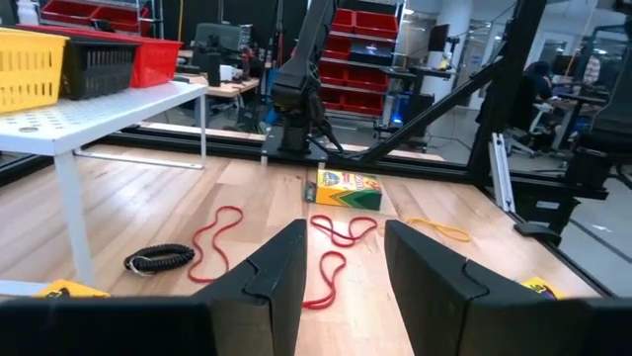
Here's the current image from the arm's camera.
Lateral offset, tool tip to the black coil at column 176, row 255?
15 centimeters left

Which side would I find the yellow basket at column 32, row 50 on relative to my fingers, left or right?
Left

In the image, to point at the yellow basket at column 32, row 50, up or down for the end effector?
Up

To center the gripper's aim on the black coil at column 176, row 255, which vertical direction in the camera picture?
Down

Robot self-check: advance 30 centimeters in gripper direction; still short of the yellow basket at column 32, row 50?
Nope

